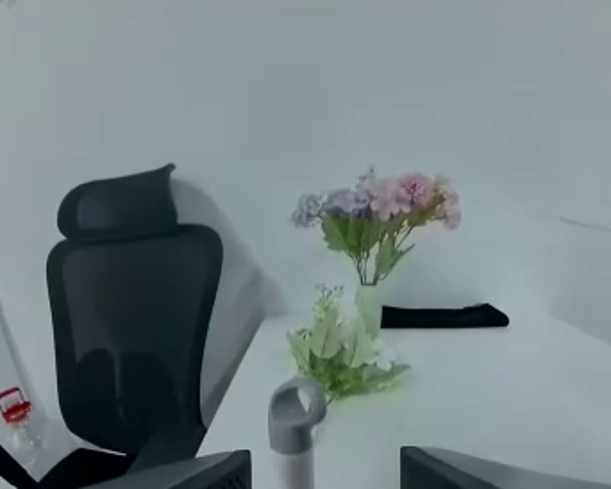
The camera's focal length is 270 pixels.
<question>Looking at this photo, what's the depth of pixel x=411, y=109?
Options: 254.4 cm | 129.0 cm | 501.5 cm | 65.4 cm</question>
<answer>65.4 cm</answer>
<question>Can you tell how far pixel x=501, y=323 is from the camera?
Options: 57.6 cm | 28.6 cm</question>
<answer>57.6 cm</answer>
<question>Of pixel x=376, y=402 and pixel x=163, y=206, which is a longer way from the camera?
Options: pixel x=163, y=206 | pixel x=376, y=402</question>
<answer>pixel x=163, y=206</answer>
